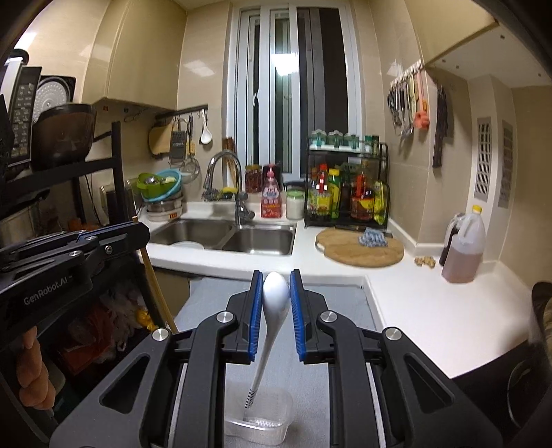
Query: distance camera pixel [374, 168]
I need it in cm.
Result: approx. 96.6 cm
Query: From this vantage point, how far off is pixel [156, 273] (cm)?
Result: approx. 71.8 cm
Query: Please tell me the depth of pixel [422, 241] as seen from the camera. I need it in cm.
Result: approx. 63.1 cm
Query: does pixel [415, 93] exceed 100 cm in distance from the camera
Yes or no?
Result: no
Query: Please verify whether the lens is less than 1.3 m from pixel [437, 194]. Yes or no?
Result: yes
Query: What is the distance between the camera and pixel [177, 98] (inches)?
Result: approx. 40.4 in
